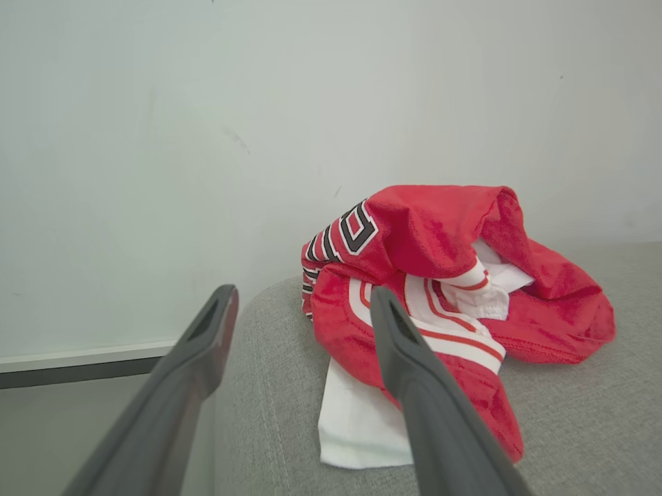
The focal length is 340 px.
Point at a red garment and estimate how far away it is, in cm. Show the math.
Pixel: (396, 245)
Opposite edges: (344, 214), (533, 362)
Span in the image = √((533 - 344)² + (362 - 214)²) = 240 px
Actual span ≈ 14.6 cm
Depth = focal length × actual span / span in the image = 340 × 14.6 / 240 = 20.7 cm
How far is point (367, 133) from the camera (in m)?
0.512
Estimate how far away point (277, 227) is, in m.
0.556
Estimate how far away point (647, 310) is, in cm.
25.7
